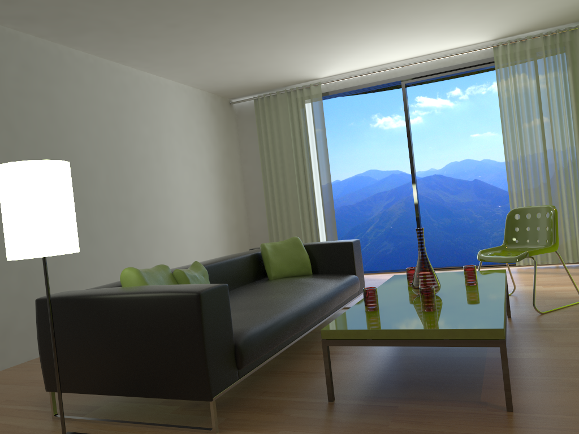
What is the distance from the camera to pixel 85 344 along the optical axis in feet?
7.92

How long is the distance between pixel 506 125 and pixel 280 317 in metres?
4.21

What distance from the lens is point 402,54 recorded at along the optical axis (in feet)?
19.4

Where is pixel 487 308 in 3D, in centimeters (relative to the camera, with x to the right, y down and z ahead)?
(96, 45, 245)

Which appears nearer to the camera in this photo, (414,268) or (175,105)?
(414,268)

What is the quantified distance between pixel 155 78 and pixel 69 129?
1501mm

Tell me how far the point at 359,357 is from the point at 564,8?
13.7 feet

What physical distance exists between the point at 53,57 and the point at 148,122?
126 cm

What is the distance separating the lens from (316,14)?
14.6ft

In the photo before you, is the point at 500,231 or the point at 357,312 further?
the point at 500,231

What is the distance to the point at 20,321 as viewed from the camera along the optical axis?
385 centimetres

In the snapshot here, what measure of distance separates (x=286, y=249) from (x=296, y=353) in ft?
4.00

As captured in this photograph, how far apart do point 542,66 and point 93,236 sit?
506cm

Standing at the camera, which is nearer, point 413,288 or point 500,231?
point 413,288

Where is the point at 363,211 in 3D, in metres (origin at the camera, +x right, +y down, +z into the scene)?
(1.85, -0.13, 12.57)

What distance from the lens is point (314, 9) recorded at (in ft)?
14.2

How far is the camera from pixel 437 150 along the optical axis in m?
12.1

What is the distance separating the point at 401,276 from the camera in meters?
3.83

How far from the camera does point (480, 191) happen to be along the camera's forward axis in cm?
1182

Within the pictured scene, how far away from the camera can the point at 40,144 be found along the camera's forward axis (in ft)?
13.7

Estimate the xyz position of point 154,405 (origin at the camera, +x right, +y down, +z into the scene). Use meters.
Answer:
(-0.70, 0.98, 2.60)

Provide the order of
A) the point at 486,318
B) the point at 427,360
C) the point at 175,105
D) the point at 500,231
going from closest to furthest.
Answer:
the point at 486,318
the point at 427,360
the point at 175,105
the point at 500,231

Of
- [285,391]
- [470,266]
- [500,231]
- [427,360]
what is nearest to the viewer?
[285,391]
